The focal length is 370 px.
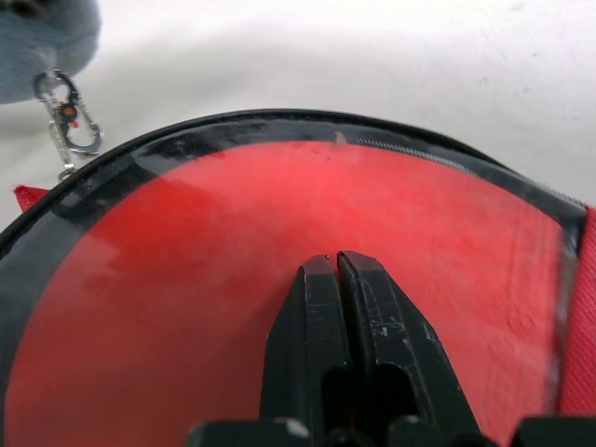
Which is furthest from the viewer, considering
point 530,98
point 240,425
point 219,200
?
point 530,98

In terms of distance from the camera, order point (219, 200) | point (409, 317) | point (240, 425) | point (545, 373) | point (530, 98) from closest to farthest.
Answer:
point (240, 425) < point (409, 317) < point (545, 373) < point (219, 200) < point (530, 98)

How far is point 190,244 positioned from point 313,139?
2.59 inches

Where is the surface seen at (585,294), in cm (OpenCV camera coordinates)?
(8.3, 2.0, 10.5)

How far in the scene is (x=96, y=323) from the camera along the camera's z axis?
0.330 feet

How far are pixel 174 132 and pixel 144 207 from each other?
40 mm

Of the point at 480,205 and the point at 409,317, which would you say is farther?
the point at 480,205

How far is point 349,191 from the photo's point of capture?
0.131 m

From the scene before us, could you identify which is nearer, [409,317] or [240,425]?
[240,425]

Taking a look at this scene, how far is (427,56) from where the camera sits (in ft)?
0.695

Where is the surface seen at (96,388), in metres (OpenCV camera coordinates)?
(-0.051, 0.042, 0.092)

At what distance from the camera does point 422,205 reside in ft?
0.419

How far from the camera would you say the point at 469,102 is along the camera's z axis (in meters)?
0.185

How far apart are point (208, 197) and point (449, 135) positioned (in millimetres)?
118

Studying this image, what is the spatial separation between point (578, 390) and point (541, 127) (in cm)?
12.6

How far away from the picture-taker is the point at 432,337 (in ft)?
0.215

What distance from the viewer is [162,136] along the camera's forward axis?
0.482 feet

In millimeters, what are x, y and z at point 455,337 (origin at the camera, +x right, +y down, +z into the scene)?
(44, 31, 100)

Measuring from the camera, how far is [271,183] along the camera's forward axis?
13.2 cm

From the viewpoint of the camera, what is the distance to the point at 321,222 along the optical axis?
4.81 inches

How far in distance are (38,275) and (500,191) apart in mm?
154

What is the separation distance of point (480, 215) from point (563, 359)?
0.049m

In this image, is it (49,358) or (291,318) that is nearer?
(291,318)
